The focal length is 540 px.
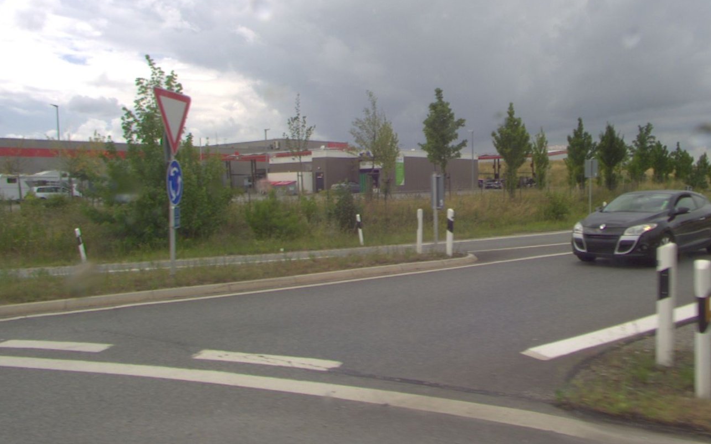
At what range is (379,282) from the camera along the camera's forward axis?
9244 millimetres

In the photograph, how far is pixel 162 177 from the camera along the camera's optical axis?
68.7ft

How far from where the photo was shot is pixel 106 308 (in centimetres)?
783

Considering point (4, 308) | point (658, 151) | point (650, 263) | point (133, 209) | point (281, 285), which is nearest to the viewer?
point (4, 308)

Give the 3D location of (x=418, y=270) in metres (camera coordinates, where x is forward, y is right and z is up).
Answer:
(10.53, 1.23, -0.90)

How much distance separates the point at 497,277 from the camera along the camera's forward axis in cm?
940

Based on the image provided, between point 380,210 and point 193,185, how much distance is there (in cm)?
883

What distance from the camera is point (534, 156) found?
150 ft

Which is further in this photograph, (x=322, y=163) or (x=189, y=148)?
(x=322, y=163)

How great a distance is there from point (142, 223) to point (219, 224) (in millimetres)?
3421

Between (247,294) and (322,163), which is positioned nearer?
(247,294)

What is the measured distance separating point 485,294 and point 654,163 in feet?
197

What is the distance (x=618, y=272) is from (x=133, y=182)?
1704 centimetres

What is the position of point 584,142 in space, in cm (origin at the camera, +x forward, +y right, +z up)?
(4059, 1782, 596)

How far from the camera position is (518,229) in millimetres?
22377

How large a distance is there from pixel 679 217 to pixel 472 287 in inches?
183

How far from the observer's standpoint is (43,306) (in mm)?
7918

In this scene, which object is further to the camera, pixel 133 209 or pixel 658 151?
pixel 658 151

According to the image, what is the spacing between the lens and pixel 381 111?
2914cm

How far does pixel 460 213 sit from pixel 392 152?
8937 mm

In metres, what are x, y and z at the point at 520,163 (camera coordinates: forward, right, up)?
(37.69, 11.75, 4.04)

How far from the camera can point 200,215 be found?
20415 mm

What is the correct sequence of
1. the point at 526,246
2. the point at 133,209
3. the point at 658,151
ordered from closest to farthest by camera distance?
the point at 526,246 → the point at 133,209 → the point at 658,151
